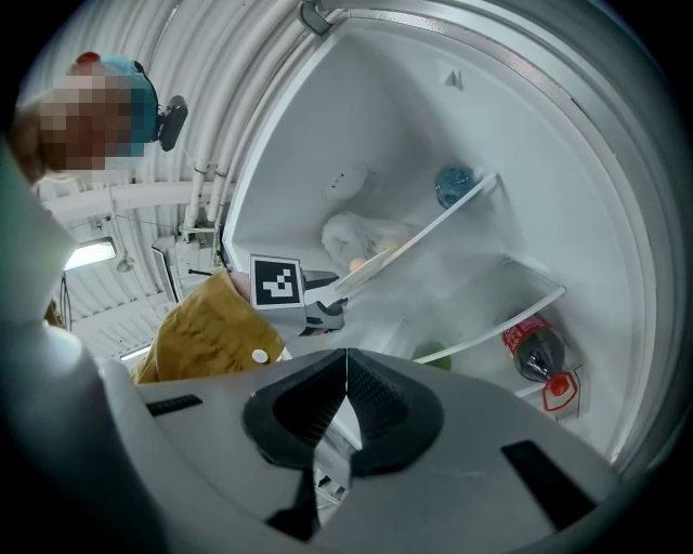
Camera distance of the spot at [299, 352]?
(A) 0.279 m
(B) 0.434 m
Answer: (A) 0.279 m
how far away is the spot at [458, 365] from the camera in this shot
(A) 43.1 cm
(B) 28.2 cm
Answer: (A) 43.1 cm
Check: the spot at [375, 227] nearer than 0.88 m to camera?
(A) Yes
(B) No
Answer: (A) Yes
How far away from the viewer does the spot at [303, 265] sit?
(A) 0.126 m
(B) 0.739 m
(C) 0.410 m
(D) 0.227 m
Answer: (C) 0.410 m
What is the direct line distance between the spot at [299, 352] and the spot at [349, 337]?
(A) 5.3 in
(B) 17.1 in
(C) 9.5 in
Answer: (A) 5.3 in
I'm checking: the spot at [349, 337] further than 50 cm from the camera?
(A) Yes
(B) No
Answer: (B) No
